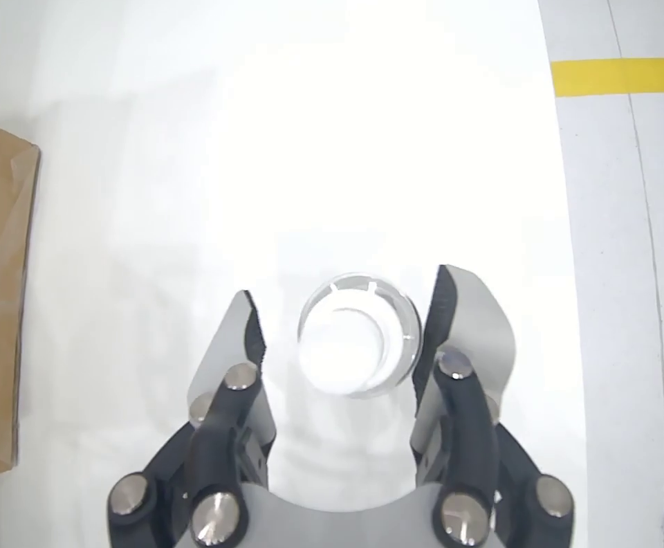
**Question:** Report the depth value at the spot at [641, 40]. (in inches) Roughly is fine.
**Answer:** The spot at [641, 40] sits about 30 inches away.

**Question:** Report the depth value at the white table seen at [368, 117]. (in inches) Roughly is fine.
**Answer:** The white table seen at [368, 117] sits about 8 inches away.

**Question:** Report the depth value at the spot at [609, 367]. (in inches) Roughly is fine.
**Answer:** The spot at [609, 367] sits about 28 inches away.

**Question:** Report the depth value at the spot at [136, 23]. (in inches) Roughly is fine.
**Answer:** The spot at [136, 23] sits about 9 inches away.

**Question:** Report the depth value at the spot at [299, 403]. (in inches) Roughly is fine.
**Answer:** The spot at [299, 403] sits about 8 inches away.

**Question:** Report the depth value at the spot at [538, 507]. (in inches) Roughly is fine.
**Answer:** The spot at [538, 507] sits about 2 inches away.

